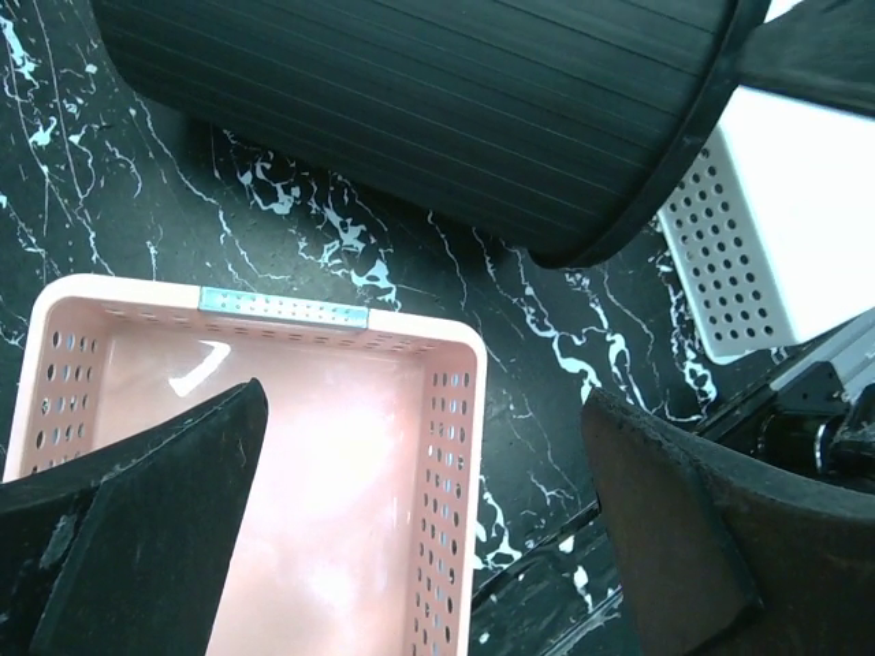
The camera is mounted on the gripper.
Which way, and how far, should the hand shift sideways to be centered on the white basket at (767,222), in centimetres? 25.5 cm right to line up with the white basket at (767,222).
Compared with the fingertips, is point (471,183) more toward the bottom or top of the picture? Point (471,183) is closer to the top edge than the fingertips.
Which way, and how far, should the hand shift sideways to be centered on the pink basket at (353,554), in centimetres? 4.6 cm left to line up with the pink basket at (353,554).
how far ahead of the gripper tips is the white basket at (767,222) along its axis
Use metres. 0.240 m more.
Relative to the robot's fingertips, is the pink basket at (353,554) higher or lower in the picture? In the picture, the pink basket at (353,554) appears lower than the robot's fingertips.
